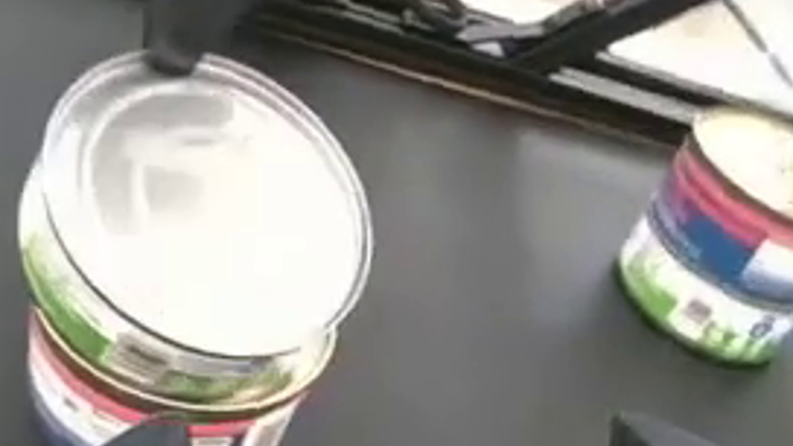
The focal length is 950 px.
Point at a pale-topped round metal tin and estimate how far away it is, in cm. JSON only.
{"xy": [196, 170], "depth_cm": 23.6}
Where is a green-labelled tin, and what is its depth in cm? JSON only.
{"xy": [727, 327], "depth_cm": 38.8}
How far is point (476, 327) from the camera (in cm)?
36.9
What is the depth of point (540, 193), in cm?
46.4
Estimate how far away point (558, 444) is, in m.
0.332
